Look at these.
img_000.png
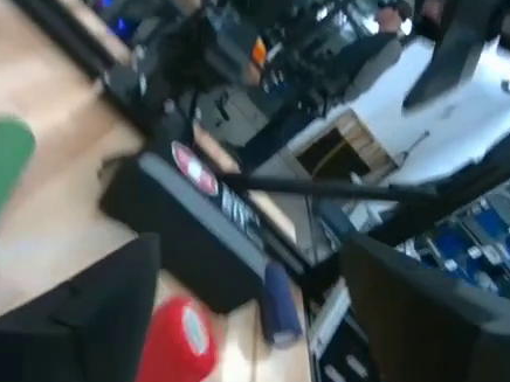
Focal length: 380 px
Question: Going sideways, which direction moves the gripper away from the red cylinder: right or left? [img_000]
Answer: right

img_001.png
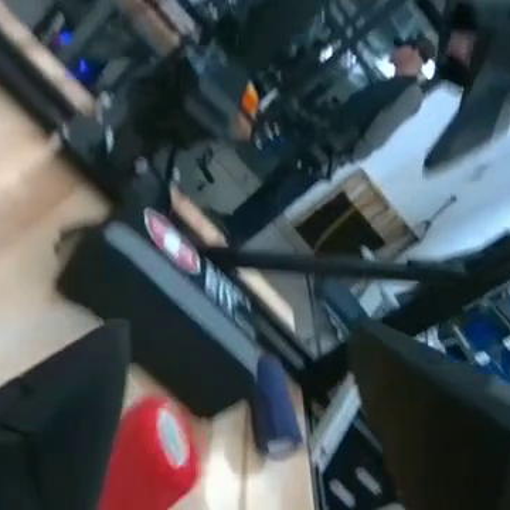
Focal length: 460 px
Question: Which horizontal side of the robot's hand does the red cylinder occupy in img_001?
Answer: left

